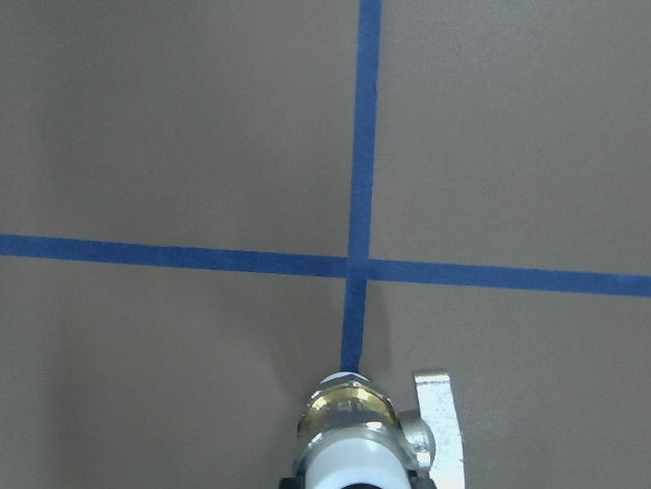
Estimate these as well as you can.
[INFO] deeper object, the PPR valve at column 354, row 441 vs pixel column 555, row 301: pixel column 555, row 301
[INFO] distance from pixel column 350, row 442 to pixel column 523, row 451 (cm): 12.3
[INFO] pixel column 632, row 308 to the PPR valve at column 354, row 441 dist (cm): 15.9
